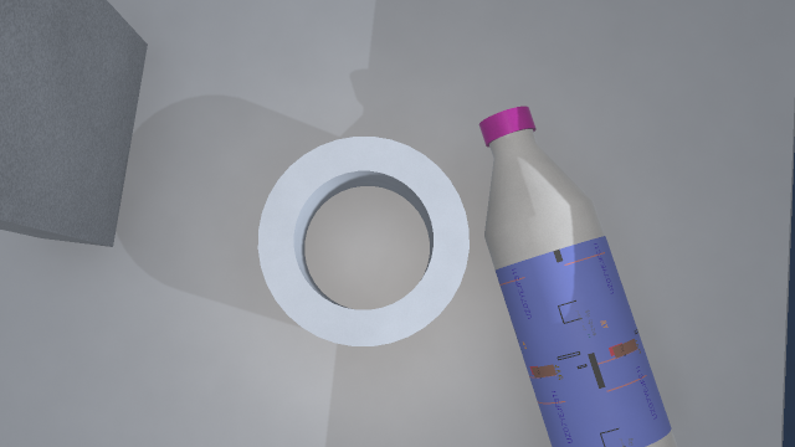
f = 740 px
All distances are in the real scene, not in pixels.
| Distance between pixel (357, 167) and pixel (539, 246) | 4 in |
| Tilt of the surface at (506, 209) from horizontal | 50 degrees |
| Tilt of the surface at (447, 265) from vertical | 90 degrees |
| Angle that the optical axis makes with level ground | 83 degrees |
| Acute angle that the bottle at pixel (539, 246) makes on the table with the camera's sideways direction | 73 degrees |
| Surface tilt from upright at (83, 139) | 0 degrees |
